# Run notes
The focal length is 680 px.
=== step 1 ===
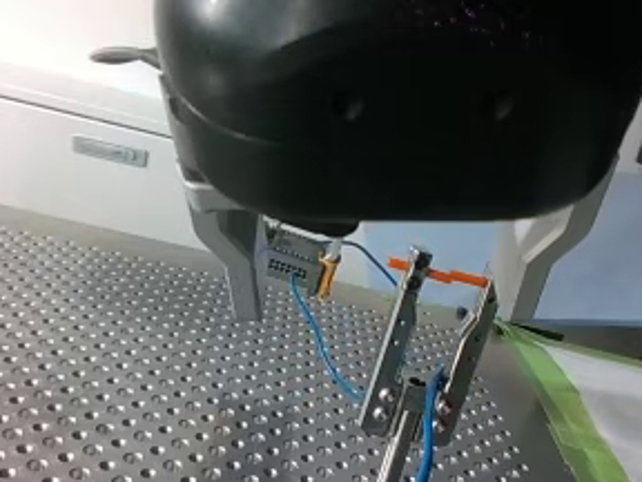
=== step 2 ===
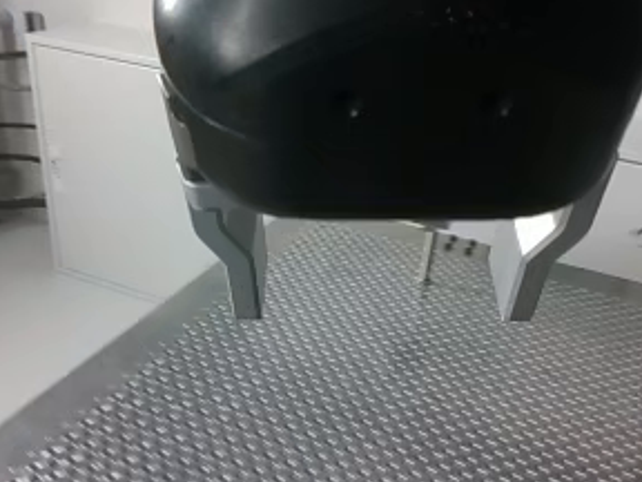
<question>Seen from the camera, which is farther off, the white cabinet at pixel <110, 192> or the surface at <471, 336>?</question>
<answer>The white cabinet at pixel <110, 192>.</answer>
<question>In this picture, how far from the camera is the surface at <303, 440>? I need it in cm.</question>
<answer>59.9 cm.</answer>
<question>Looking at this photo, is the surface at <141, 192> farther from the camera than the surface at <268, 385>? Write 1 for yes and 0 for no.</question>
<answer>1</answer>
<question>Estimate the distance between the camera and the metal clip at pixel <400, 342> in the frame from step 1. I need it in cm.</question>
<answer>21.0 cm.</answer>
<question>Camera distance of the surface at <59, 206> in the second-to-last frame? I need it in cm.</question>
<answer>111.9 cm.</answer>
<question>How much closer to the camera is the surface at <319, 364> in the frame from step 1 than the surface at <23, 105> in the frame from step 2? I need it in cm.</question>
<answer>161.5 cm.</answer>
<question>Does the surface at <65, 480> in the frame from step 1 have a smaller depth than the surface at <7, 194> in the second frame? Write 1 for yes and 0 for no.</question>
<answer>1</answer>
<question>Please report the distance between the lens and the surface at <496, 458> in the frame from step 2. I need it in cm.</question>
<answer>59.9 cm.</answer>
